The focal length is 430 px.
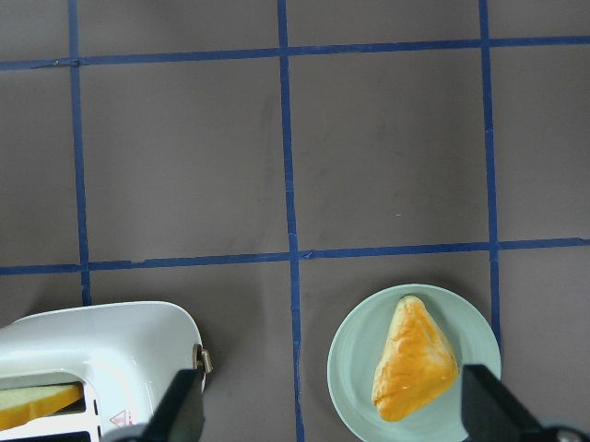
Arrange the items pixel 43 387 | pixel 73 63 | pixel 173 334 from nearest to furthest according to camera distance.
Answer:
pixel 43 387, pixel 173 334, pixel 73 63

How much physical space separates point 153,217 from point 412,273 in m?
0.31

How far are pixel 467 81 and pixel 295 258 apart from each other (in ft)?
0.95

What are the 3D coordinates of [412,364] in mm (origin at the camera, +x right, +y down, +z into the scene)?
(123, 161, 468)

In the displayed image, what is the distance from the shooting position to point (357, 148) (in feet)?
1.65

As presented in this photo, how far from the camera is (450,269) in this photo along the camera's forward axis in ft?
1.66

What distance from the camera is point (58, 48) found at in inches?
19.35

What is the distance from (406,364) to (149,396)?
26.9cm

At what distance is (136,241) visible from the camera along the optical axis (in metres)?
0.50

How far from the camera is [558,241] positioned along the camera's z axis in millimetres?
508

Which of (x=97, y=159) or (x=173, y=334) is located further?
(x=97, y=159)

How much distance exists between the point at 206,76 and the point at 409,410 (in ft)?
1.47

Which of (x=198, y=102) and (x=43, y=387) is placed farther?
(x=198, y=102)

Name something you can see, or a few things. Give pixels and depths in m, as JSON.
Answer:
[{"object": "toaster", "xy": [101, 340], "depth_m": 0.356}]

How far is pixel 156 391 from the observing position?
1.159 ft

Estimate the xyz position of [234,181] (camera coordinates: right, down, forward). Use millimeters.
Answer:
(-77, -43, 500)

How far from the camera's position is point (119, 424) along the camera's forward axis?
1.122 ft

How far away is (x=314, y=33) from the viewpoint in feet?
1.63
